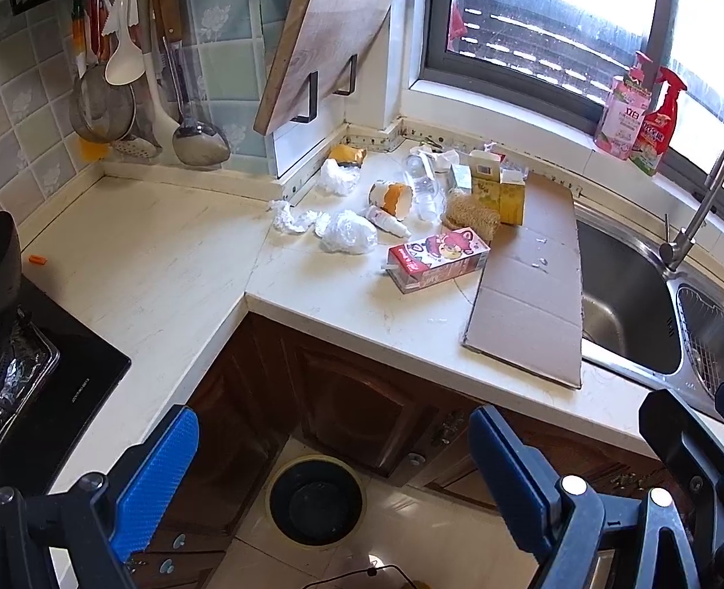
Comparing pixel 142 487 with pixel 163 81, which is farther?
pixel 163 81

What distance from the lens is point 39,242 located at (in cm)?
49.5

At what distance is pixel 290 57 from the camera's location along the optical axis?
328 millimetres

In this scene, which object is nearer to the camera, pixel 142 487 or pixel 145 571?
pixel 142 487

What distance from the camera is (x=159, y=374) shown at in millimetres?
353

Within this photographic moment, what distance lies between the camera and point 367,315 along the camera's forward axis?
42.4cm

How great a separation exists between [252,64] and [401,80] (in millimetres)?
390

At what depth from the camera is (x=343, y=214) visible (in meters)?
0.49

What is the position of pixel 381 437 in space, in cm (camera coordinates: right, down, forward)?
(4.2, 27.6, 64.7)

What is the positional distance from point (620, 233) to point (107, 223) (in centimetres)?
104.8

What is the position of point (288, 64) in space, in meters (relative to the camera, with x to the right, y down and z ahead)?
(-0.077, -0.264, 0.337)

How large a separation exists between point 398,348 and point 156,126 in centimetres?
50.2

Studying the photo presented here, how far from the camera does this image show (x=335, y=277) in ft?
1.51

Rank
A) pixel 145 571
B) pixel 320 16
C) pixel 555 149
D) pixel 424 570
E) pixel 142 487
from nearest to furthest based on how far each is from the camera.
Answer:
pixel 142 487, pixel 320 16, pixel 145 571, pixel 555 149, pixel 424 570

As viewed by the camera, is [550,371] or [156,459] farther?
[550,371]

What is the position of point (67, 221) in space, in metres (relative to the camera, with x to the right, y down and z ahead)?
(-0.605, -0.165, 0.535)

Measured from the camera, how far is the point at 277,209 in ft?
1.75

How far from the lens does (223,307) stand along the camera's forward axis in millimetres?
421

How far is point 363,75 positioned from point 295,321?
502mm

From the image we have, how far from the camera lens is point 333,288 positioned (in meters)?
0.45

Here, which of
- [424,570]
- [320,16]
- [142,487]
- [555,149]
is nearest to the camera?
[142,487]

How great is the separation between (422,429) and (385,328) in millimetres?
227

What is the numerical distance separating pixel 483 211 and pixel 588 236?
331 millimetres
